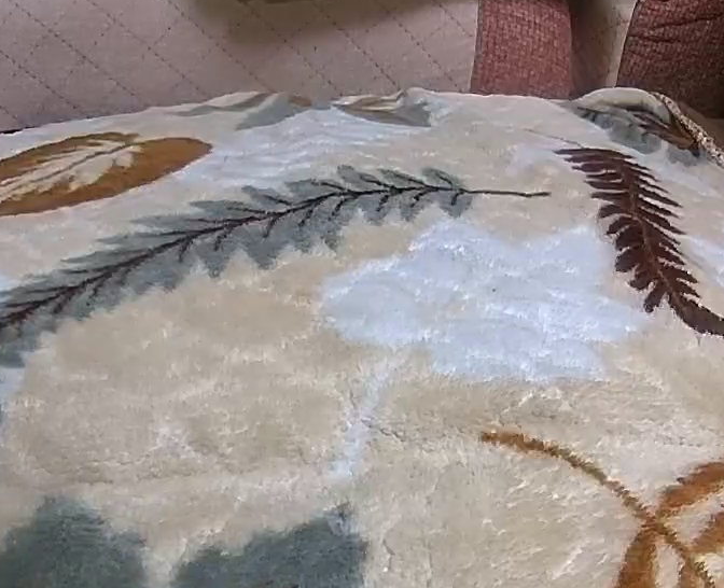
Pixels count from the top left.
Give the depth of the surface at [516, 131] relative to the camera. Use mm.
391
What's the camera depth reading for the surface at [41, 550] (mm)?
113
So which is further, the surface at [405, 150] or the surface at [532, 519]?
surface at [405, 150]
I'd like the distance from the camera to the blanket at [510, 453]. Use mm.
144
Which is nearer in depth, the surface at [443, 103] or the surface at [89, 514]?
surface at [89, 514]
